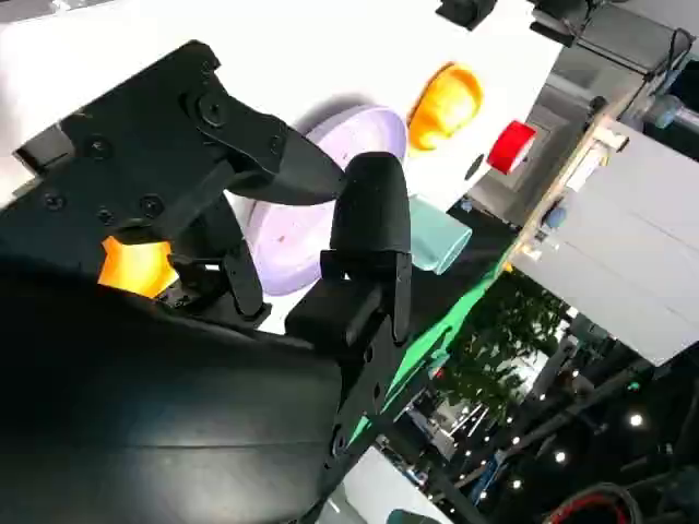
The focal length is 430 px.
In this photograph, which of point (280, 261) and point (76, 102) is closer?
point (76, 102)

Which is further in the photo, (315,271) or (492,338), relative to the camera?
(492,338)

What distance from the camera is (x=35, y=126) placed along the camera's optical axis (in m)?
0.170

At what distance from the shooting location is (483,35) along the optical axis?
1.481 feet

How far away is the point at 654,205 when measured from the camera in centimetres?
210.3

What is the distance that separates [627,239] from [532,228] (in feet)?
1.639

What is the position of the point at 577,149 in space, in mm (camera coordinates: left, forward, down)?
(-1013, 1894, -525)

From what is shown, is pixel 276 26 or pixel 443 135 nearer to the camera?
pixel 276 26

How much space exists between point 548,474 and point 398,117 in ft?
16.822

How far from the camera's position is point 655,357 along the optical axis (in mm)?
2651

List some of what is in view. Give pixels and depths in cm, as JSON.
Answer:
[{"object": "plate", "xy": [294, 235], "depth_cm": 38.8}]

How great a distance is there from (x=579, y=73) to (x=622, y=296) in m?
1.312

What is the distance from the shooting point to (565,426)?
4340 millimetres

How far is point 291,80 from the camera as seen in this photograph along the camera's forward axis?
269mm

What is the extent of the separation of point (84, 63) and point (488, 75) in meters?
0.495

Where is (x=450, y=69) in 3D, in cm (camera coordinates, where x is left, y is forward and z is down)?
(-9.9, 41.9, -19.4)

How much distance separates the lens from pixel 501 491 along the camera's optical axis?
4.782 m

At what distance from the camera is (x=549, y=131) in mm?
2085
